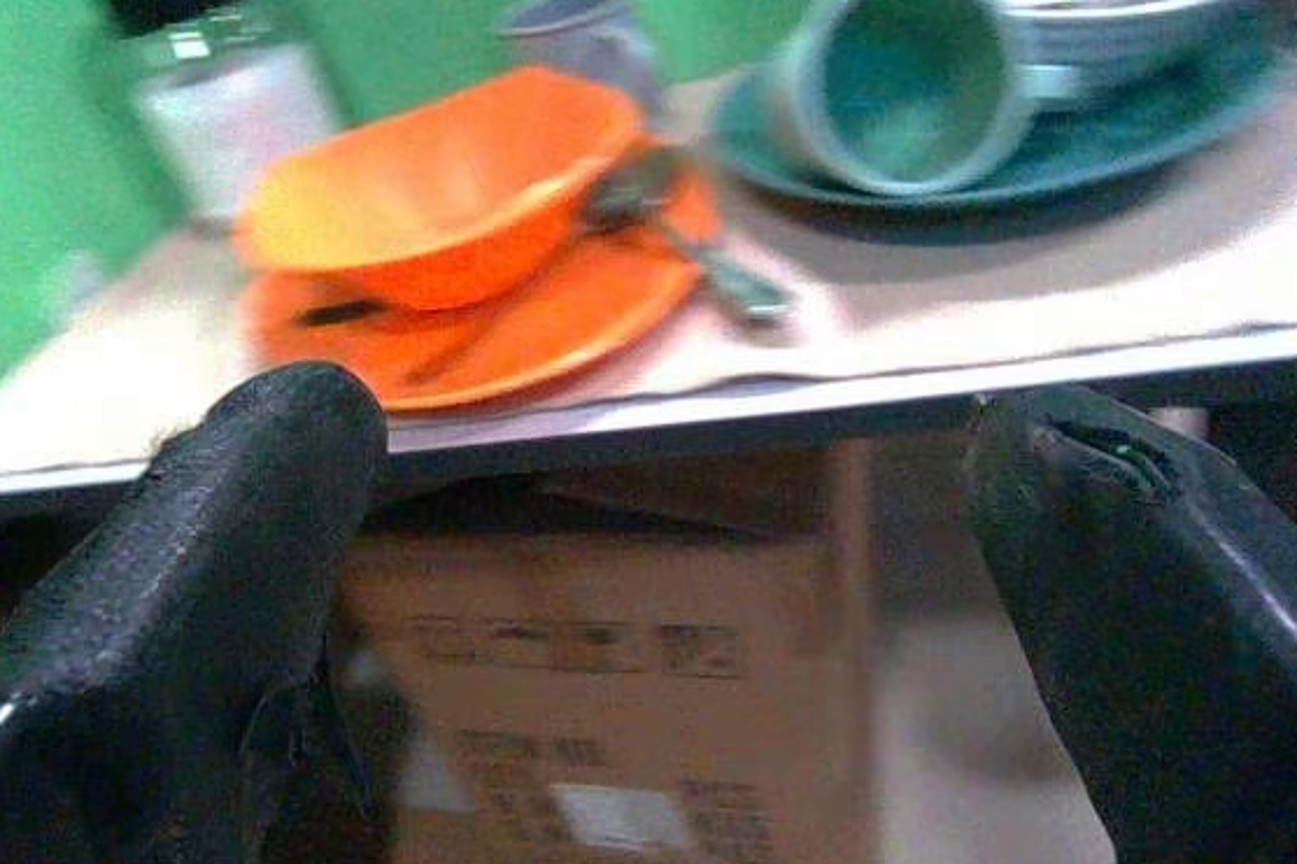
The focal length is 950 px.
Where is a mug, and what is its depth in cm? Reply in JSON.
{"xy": [904, 87], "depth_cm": 38.3}
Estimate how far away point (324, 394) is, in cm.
8.6
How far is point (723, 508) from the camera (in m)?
0.523
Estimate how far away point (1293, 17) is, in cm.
36.8
